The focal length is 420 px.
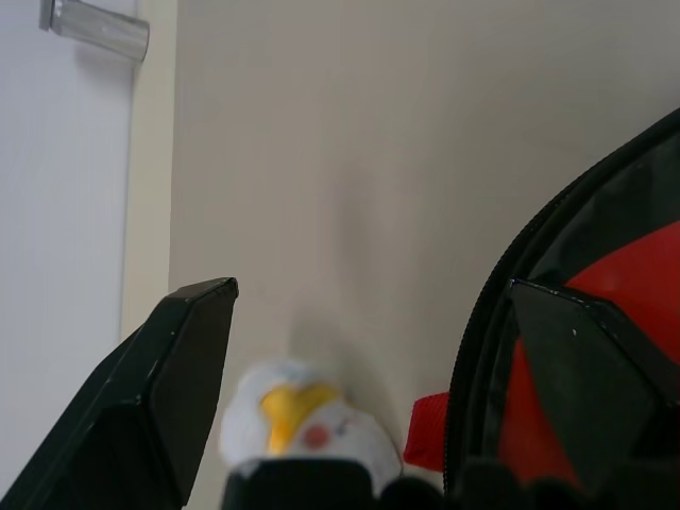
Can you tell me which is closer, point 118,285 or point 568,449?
point 568,449

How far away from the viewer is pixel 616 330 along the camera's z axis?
71mm

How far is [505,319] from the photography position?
10.8 centimetres

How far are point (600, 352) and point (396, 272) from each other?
0.093 metres

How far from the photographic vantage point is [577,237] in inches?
3.71

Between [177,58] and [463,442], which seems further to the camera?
[177,58]

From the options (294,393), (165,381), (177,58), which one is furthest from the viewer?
(177,58)

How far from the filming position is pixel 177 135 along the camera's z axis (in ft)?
1.336

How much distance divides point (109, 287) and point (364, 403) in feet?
1.837

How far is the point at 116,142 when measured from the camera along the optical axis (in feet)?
1.945

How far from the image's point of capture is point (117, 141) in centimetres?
59.3

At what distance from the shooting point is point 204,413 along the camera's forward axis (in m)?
0.079

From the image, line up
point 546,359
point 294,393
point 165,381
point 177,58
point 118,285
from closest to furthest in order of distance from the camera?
1. point 165,381
2. point 546,359
3. point 294,393
4. point 177,58
5. point 118,285

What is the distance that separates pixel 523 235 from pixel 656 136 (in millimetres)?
35

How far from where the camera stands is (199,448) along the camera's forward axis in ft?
0.248

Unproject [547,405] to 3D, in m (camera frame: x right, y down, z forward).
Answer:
(0.044, 0.031, 0.088)

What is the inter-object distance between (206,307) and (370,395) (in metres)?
0.108

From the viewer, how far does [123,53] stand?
1.675 feet

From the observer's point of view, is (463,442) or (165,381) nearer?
(165,381)

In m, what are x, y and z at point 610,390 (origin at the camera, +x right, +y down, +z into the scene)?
(0.045, 0.022, 0.069)

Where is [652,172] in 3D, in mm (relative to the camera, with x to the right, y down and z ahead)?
(65, -18, 86)

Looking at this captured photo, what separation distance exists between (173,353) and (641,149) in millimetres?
102
